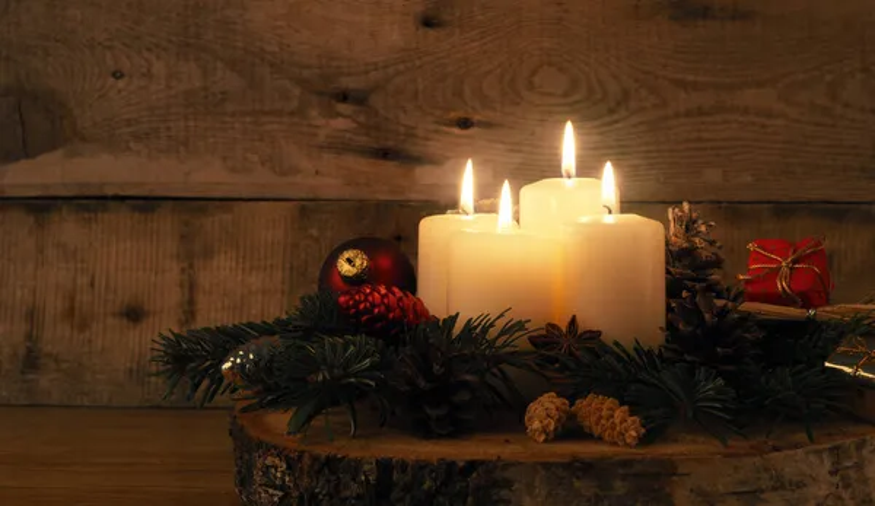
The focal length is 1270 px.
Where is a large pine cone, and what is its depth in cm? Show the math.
Pixel: (382, 309)
Opposite edges: (337, 302), (429, 315)
Size in pixels = √((429 − 337)² + (315 − 302)²) = 93 px
Actual size ≈ 5.6 cm
Depth = focal length × actual size ÷ size in pixels = 1270 × 5.6 ÷ 93 = 76.5 cm
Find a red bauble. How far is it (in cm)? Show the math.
Pixel: (366, 266)
Opposite edges: (320, 270), (411, 266)
Size in pixels = √((411 − 320)² + (270 − 266)²) = 91 px
Actual size ≈ 6.7 cm
Depth = focal length × actual size ÷ size in pixels = 1270 × 6.7 ÷ 91 = 93.5 cm
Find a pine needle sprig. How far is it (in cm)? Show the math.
Pixel: (206, 355)
Opposite edges: (159, 375), (288, 320)
Size in pixels = √((288 − 159)² + (375 − 320)²) = 140 px
Actual size ≈ 8.8 cm
Depth = focal length × actual size ÷ size in pixels = 1270 × 8.8 ÷ 140 = 79.8 cm
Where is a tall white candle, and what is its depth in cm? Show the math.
Pixel: (617, 274)
Opposite edges: (605, 168), (632, 344)
Size in pixels = √((632 − 605)² + (344 − 168)²) = 178 px
Actual size ≈ 10.6 cm
Depth = focal length × actual size ÷ size in pixels = 1270 × 10.6 ÷ 178 = 75.6 cm
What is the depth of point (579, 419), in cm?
69.2
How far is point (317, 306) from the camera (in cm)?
80.0
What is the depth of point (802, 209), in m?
1.114
